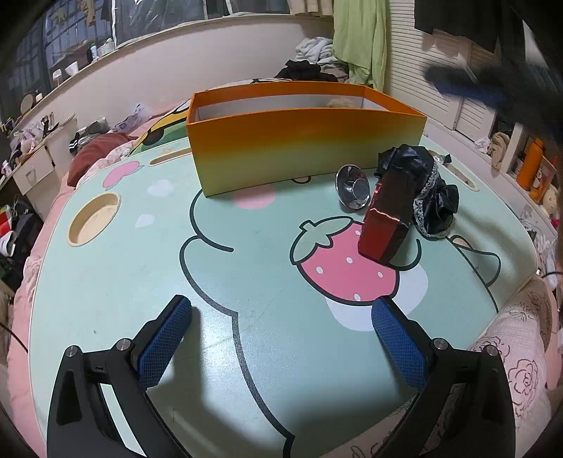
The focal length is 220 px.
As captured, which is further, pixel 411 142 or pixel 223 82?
pixel 223 82

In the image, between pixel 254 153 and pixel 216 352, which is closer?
pixel 216 352

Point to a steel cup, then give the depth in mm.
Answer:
[353,193], 153 mm

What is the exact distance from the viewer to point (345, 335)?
0.103m

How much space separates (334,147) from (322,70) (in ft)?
4.191

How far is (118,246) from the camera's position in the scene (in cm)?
14.0

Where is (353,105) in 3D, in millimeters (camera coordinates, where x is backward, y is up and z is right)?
(-260, 189, 106)

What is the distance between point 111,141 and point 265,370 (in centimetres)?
103.4

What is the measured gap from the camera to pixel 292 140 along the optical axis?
154mm

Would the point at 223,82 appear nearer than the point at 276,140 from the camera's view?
No

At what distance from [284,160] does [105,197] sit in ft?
0.676

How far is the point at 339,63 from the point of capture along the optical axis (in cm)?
100.0

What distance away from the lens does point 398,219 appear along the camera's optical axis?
10.6 cm

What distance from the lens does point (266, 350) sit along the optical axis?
0.098 meters

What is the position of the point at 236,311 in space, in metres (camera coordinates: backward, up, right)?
(-0.112, -0.042, -0.024)

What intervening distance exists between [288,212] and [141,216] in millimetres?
127

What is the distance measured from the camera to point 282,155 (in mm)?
163

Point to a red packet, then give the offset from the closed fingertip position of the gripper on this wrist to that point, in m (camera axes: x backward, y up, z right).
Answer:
(385, 225), offset (0.019, 0.040, 0.060)

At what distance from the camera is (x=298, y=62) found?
980 millimetres

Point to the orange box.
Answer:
(306, 140)
